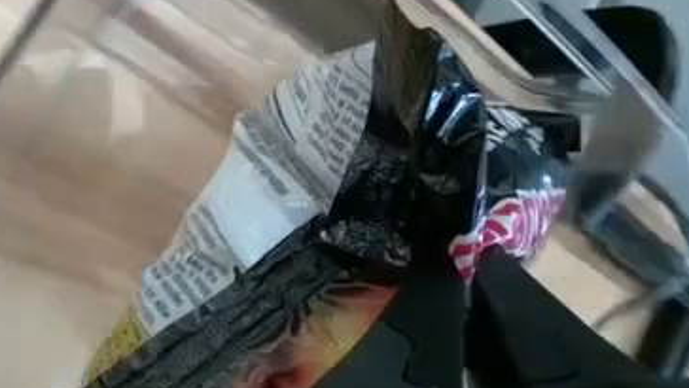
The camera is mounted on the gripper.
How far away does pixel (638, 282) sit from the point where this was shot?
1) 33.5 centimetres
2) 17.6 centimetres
1
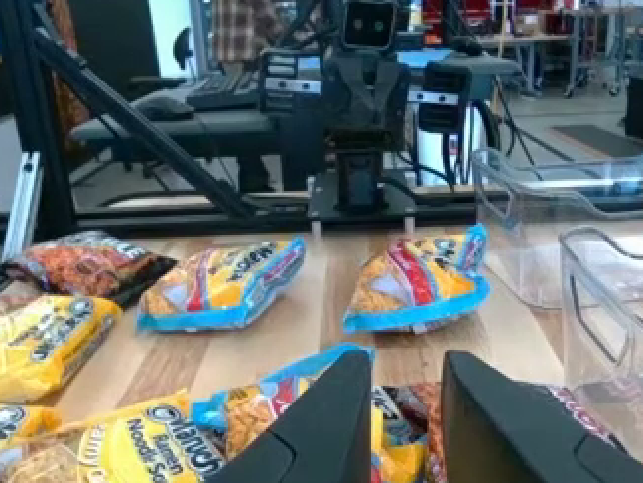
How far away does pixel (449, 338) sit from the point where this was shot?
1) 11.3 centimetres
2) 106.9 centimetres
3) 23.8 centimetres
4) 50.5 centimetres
4
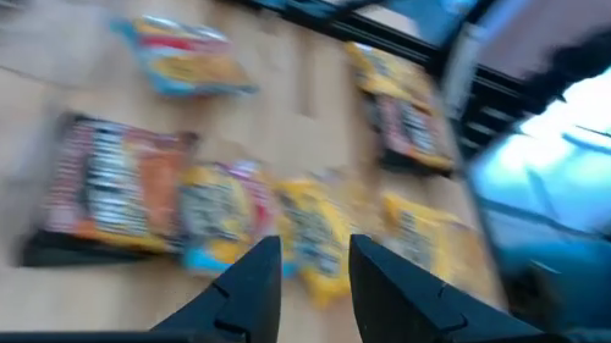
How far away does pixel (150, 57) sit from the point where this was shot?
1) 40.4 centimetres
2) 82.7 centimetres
1
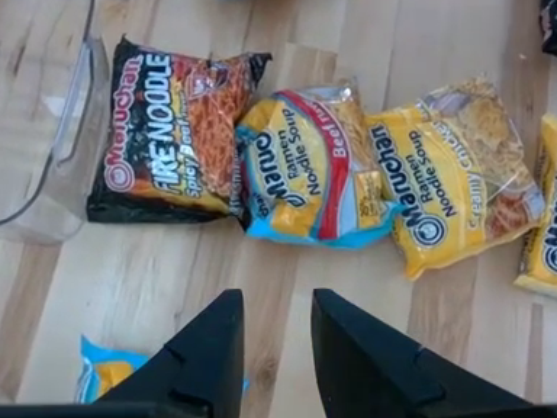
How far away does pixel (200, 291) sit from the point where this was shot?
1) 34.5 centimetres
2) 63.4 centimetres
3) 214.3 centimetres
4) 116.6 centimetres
1
